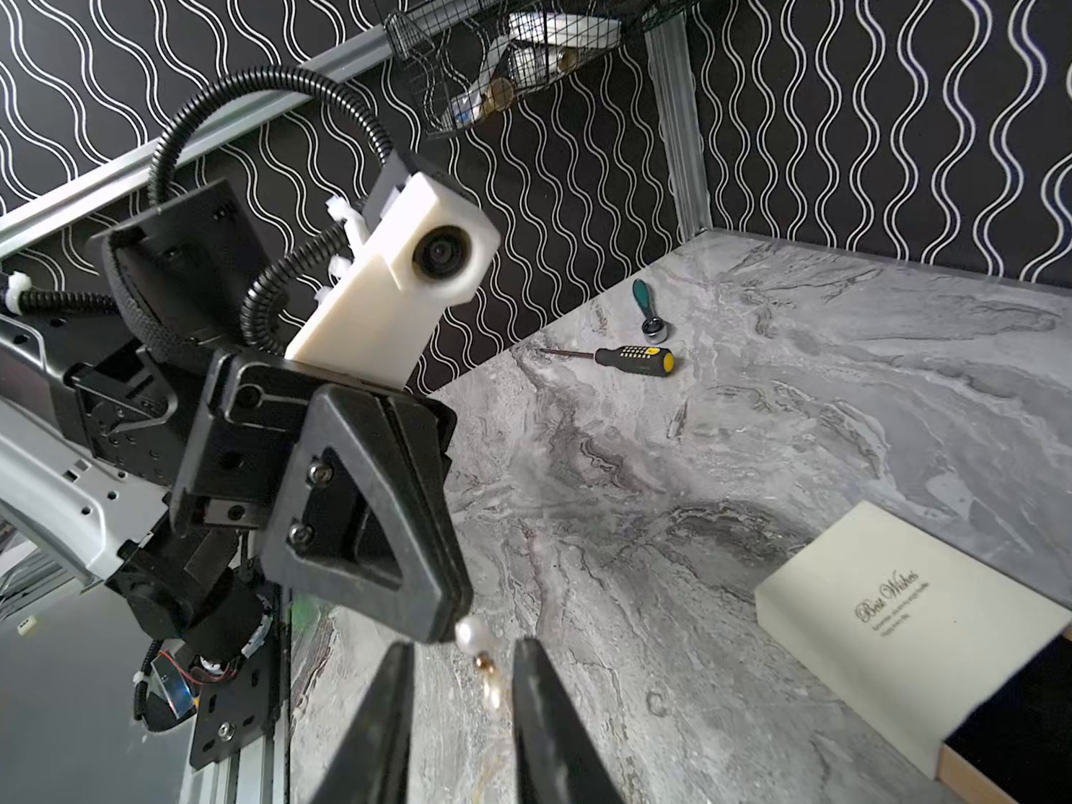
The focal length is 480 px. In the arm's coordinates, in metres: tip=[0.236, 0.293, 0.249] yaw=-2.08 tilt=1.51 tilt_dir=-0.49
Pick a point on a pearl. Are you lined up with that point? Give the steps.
Pearl: at (472, 631)
Going straight down, the gripper lands: below the image
Gap right in the image ≈ -0.006 m
Gap up in the image ≈ 0.021 m
Image right, in the arm's axes = (cos(yaw), sin(yaw)) = (cos(-2.08), sin(-2.08)) = (-0.487, -0.873)
Image up, in the arm's axes = (-sin(yaw), cos(yaw)) = (0.873, -0.487)
Move = gap right × image right + gap up × image up = -0.006 × (-0.487, -0.873) + 0.021 × (0.873, -0.487) = (0.021, -0.005) m
Goal = tip + move = (0.236, 0.293) + (0.021, -0.005) = (0.257, 0.288) m
Distance to move = √(0.021² + (-0.005)²) = 0.022 m
Lined up (within 0.02 m)? 0.022 ≥ 0.02, so no
